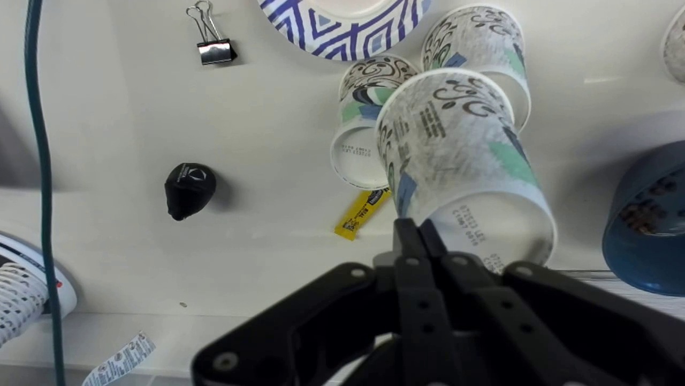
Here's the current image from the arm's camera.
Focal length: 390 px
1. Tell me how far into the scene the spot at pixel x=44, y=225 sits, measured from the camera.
44 cm
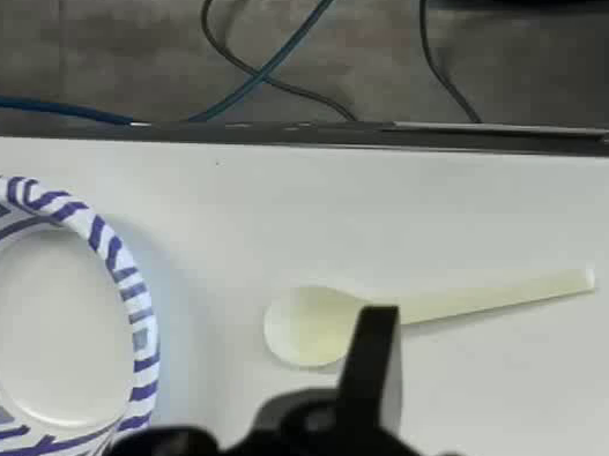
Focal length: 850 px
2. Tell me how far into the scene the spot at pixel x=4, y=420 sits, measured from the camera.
45 cm
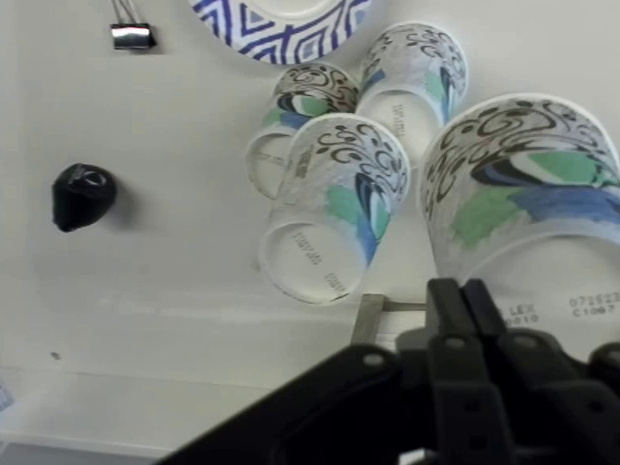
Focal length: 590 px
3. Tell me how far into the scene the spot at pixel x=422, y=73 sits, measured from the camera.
40 cm
